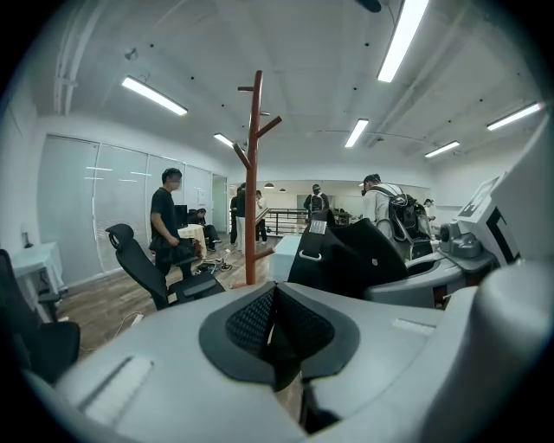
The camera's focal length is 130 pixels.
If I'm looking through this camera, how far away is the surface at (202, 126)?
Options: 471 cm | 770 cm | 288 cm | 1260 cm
288 cm
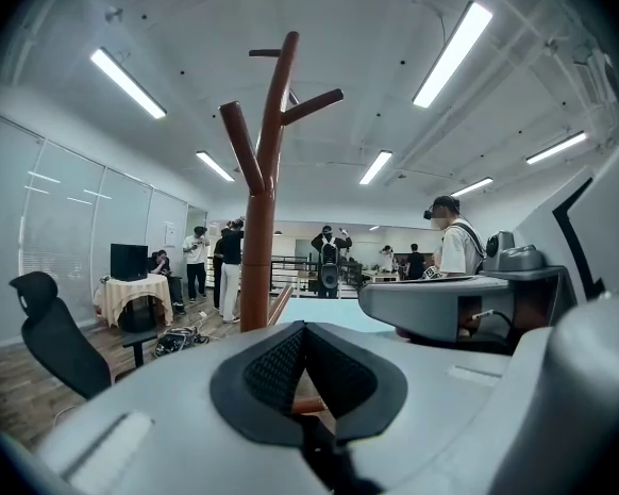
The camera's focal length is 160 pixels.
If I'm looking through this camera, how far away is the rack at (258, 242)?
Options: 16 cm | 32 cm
16 cm
